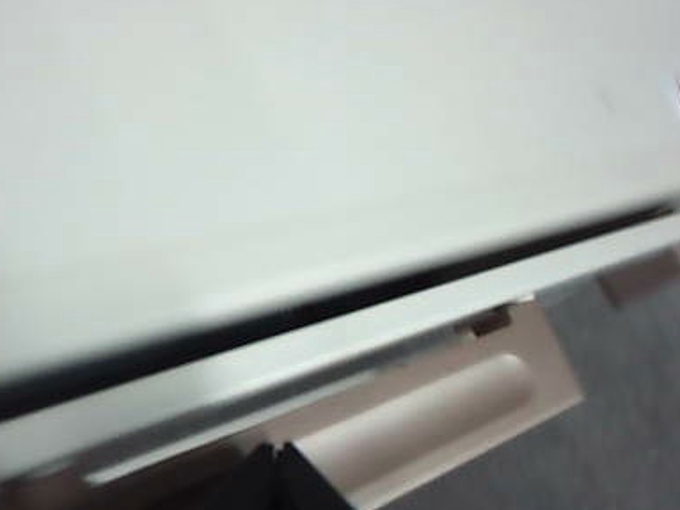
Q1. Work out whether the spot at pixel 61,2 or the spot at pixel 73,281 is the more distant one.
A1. Of the two, the spot at pixel 61,2 and the spot at pixel 73,281, the farther is the spot at pixel 61,2.

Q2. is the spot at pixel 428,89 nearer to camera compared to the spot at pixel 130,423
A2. no

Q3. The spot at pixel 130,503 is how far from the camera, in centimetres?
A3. The image puts the spot at pixel 130,503 at a depth of 11.8 cm.

